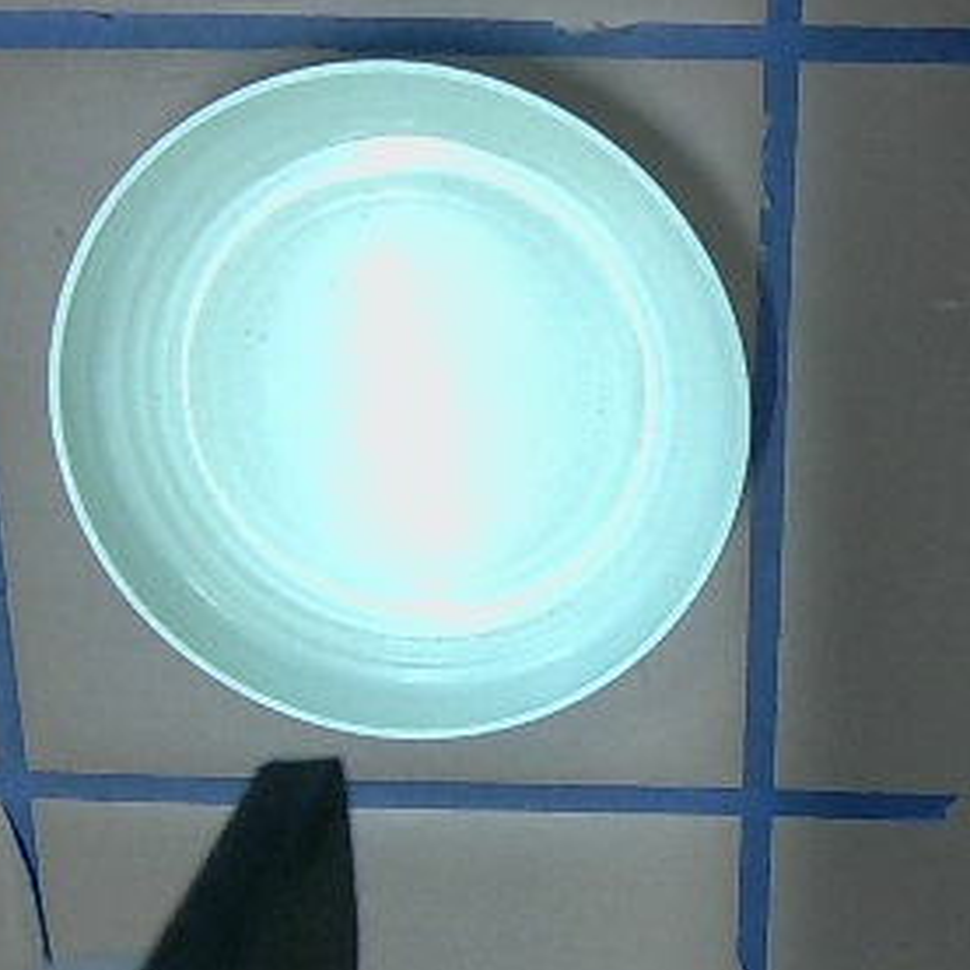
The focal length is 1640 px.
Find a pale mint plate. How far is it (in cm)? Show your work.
Position in the image: (400, 372)
Edges: (50, 400), (747, 400)
Size in pixels = 747 - 50 = 697 px
True size ≈ 19.5 cm
Distance from the camera = focal length · true size / size in pixels = 1640 · 19.5 / 697 = 45.9 cm
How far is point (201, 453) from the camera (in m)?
0.48
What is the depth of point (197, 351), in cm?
47.2
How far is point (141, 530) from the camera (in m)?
0.48
